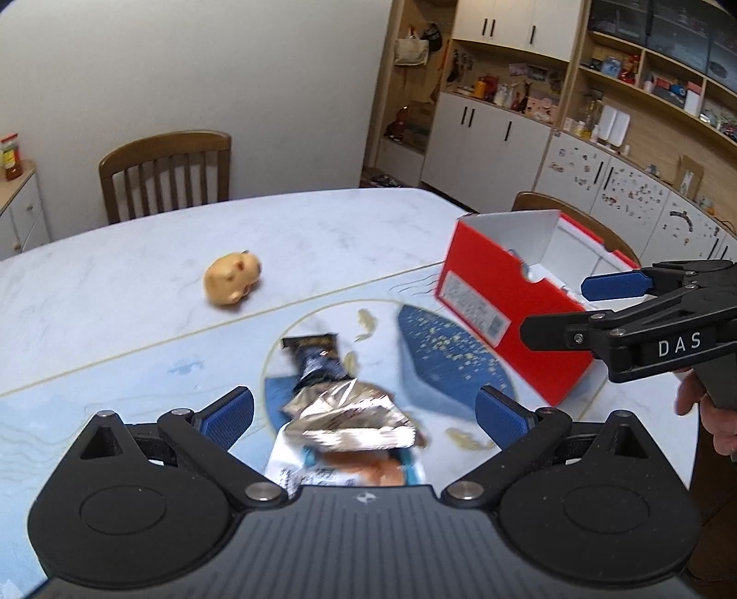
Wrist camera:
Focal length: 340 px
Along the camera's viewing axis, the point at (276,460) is 211 mm out.
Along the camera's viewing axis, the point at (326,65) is 1048 mm out.
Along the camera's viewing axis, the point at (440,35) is 2385 mm out.
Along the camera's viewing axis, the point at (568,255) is 518 mm out.
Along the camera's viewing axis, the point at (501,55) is 1967 mm out.
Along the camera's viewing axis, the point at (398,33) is 2377 mm out.
